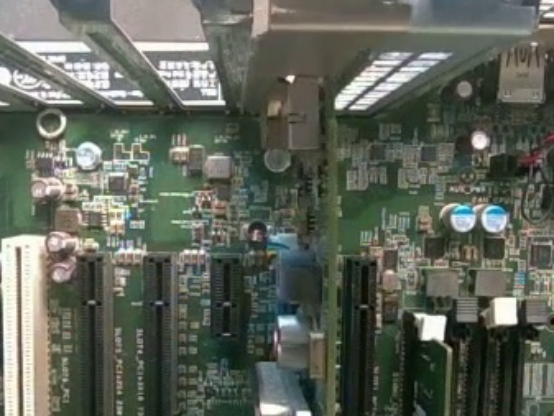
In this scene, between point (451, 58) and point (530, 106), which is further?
point (530, 106)

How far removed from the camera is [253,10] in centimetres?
9.3

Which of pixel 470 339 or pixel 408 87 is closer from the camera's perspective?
pixel 408 87

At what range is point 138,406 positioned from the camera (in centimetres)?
20.1

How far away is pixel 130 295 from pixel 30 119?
0.063 meters

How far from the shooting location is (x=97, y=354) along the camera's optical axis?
0.651 ft

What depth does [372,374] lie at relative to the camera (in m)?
0.200

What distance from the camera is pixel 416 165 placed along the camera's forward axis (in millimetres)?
203

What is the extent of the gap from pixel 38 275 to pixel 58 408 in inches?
1.74

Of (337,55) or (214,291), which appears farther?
(214,291)

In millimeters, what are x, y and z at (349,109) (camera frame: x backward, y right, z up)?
(-185, 20, 28)

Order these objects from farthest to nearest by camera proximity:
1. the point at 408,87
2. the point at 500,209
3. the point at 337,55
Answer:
the point at 500,209 → the point at 408,87 → the point at 337,55

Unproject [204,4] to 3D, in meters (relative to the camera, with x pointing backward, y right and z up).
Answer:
(-0.093, -0.010, 0.029)

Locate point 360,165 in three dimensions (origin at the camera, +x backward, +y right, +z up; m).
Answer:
(-0.202, 0.026, 0.013)

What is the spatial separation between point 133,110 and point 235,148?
33 mm

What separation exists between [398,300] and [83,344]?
100mm

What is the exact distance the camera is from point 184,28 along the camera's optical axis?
7.95 inches

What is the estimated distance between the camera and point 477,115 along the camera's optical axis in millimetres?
201

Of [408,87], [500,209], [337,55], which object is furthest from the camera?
[500,209]

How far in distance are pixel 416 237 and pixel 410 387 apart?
4.6 cm

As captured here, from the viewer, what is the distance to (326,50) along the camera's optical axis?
10.4 centimetres

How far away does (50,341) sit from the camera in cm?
19.8

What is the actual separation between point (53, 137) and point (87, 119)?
12mm
